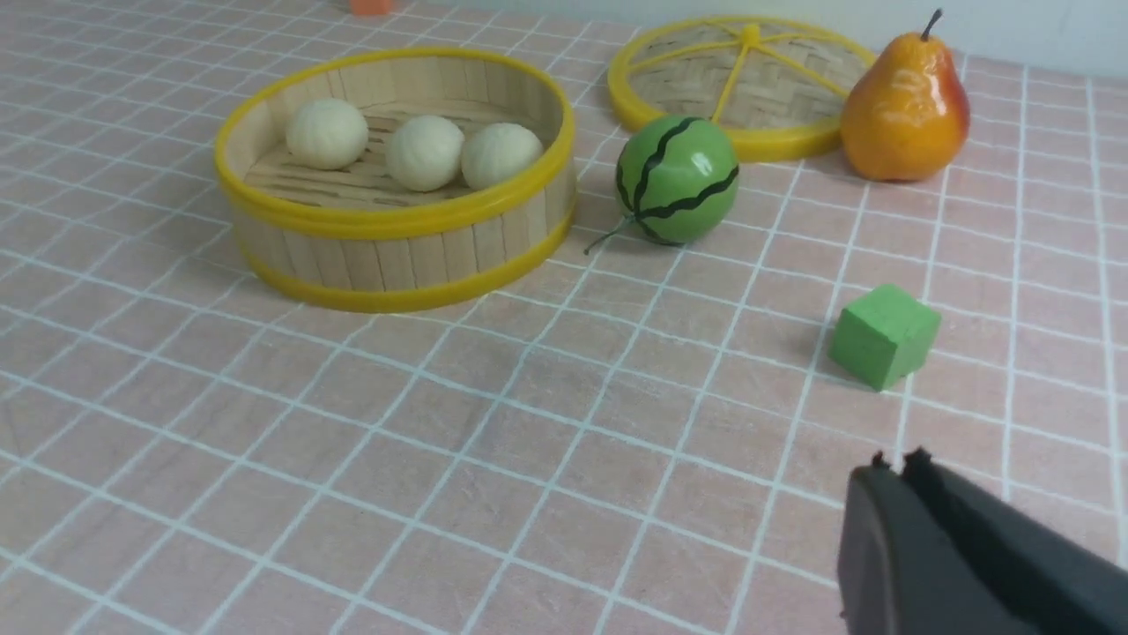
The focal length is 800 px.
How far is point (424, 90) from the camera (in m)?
0.58
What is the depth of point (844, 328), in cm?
41.3
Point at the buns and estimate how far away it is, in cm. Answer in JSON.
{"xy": [424, 152], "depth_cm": 49.1}
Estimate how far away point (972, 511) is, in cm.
10.4
